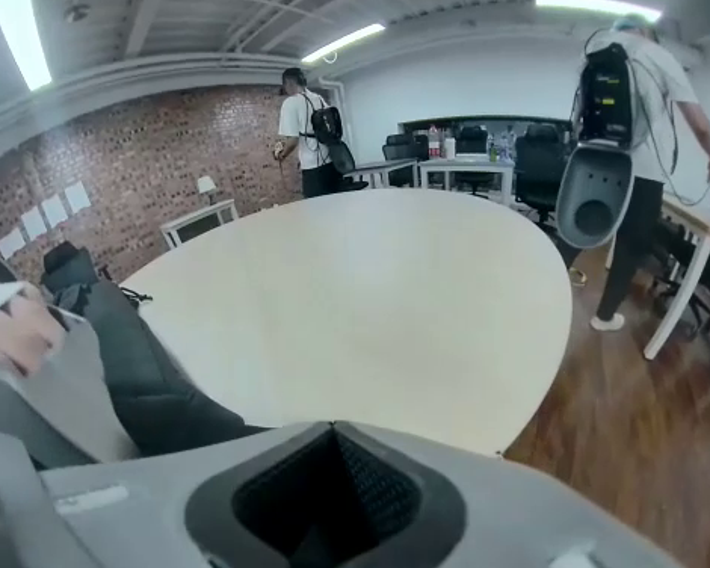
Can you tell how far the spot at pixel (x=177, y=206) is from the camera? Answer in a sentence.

It's 2.30 meters away.

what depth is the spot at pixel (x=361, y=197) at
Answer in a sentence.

It's 0.73 meters away.

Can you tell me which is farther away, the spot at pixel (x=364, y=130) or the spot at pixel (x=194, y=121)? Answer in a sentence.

The more distant is the spot at pixel (x=364, y=130).

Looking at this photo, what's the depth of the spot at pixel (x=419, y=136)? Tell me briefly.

About 3.65 meters.

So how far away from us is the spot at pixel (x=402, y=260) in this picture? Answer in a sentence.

Its depth is about 0.29 meters.

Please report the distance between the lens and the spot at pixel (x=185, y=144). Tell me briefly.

Depth: 2.19 meters.

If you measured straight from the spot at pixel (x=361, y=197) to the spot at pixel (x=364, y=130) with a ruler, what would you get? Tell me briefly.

~4.22 meters

